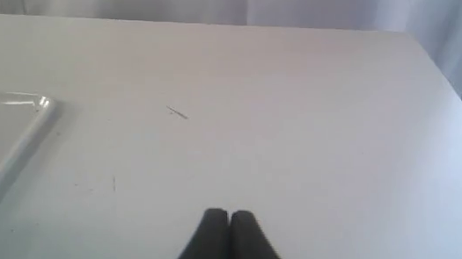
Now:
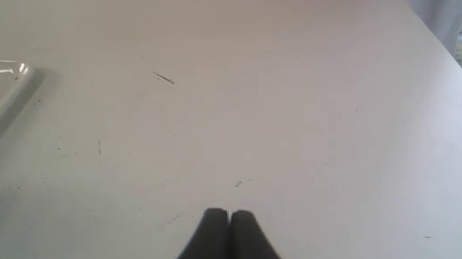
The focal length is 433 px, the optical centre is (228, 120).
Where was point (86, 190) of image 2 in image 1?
[102, 229]
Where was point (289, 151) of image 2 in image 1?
[297, 192]
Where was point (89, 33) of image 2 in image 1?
[106, 64]
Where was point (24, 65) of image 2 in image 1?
[44, 98]
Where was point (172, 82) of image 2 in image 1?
[185, 118]
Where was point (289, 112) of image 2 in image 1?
[297, 152]
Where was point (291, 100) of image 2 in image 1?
[300, 139]
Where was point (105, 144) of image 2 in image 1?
[120, 181]
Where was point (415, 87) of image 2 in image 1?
[422, 128]
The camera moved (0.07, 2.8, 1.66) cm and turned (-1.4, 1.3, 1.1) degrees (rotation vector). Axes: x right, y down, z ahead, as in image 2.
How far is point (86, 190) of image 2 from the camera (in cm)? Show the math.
Match in image 1: (102, 229)
Lens distortion: small
Corrected for the turn = (102, 229) rotated by (1.4, -1.3, -1.1) degrees = (94, 221)
Disparity in y = 221 − 190 = 31 px
Pixels from centre = 221 − 120 = 101 px
Depth = (focal length × move down − pixels from centre × move ahead) ÷ disparity = (433 × 2.8 − 101 × 1.66) ÷ 31 = (1212.4 − 167.66) ÷ 31 = 1044.74 ÷ 31 = 33.7 cm
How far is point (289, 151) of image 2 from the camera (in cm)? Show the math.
Match in image 1: (297, 192)
Lens distortion: small
Corrected for the turn = (297, 192) rotated by (1.4, -1.3, -1.1) degrees = (288, 180)
Disparity in y = 180 − 151 = 29 px
Pixels from centre = 180 − 120 = 60 px
Depth = (focal length × move down − pixels from centre × move ahead) ÷ disparity = (433 × 2.8 − 60 × 1.66) ÷ 29 = (1212.4 − 99.6) ÷ 29 = 1112.8 ÷ 29 = 38.4 cm
